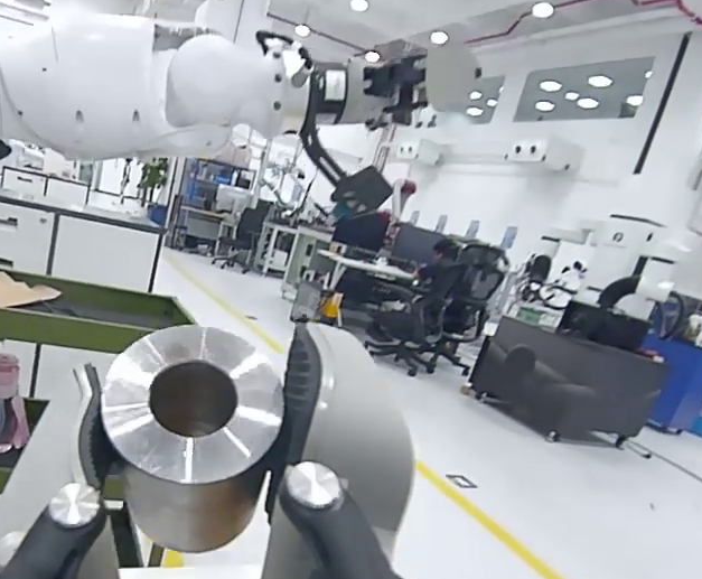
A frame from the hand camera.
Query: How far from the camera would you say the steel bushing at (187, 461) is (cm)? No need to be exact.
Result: Its depth is about 10 cm.
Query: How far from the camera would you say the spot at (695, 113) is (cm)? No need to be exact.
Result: Its depth is about 511 cm.
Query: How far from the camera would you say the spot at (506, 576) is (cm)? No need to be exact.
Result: Its depth is about 189 cm.
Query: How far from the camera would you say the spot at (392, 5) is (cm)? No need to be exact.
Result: Its depth is about 637 cm.
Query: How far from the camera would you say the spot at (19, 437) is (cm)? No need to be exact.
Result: Its depth is about 102 cm.
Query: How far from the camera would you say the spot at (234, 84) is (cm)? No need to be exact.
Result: Its depth is about 51 cm.
